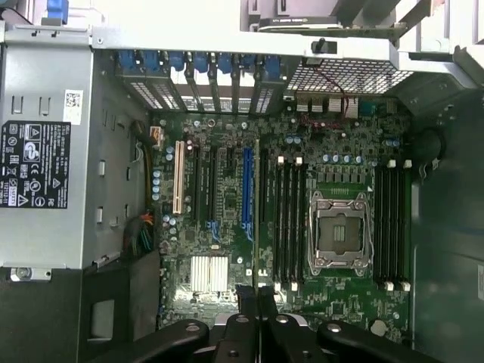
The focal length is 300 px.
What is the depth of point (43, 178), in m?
0.217
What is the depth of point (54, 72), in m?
0.220
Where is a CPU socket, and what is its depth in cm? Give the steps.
Pixel: (340, 234)
Opposite edges: (340, 200), (340, 268)
Apparent size = 268 - 200 = 68 px
True size ≈ 8.3 cm
Depth = focal length * true size / apparent size = 300 * 8.3 / 68 = 36.6 cm
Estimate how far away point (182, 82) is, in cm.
27.5
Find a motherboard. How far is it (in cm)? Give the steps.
Pixel: (311, 175)
Opposite edges: (155, 220), (407, 220)
Apparent size = 407 - 155 = 252 px
True size ≈ 30.8 cm
Depth = focal length * true size / apparent size = 300 * 30.8 / 252 = 36.7 cm
